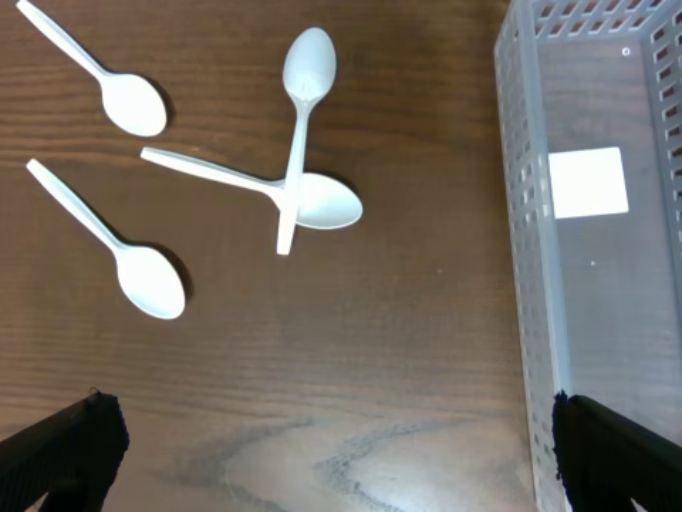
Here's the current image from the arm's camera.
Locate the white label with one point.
(586, 182)
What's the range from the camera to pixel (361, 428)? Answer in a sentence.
The depth is 31.1 centimetres.
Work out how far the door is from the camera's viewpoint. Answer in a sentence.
No door in view, so I can't say.
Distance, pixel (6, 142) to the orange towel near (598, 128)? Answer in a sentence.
This photo doesn't show any orange towel.
